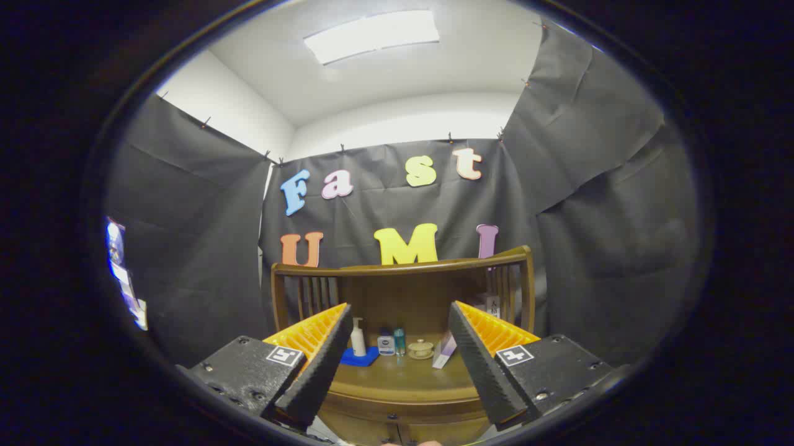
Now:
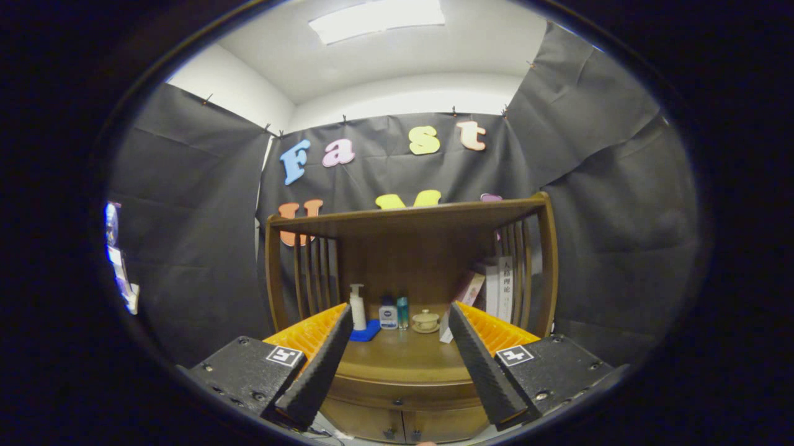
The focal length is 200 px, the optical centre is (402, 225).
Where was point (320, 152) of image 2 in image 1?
[319, 183]
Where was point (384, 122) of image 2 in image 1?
[381, 152]
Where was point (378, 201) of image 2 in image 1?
[377, 234]
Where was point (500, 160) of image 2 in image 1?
[496, 188]
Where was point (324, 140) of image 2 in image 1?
[323, 170]
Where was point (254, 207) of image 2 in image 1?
[257, 236]
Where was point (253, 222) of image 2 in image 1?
[256, 251]
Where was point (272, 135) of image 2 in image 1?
[272, 162]
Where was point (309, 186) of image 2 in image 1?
[309, 218]
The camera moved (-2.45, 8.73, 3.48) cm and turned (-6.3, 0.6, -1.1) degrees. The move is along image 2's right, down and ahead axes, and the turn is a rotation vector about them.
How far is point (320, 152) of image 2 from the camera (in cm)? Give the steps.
Match in image 1: (319, 183)
Lens distortion: too large to triangulate
Depth ≈ 123.8 cm
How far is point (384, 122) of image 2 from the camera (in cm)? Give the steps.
Match in image 1: (381, 152)
Lens distortion: too large to triangulate
Depth ≈ 129.0 cm
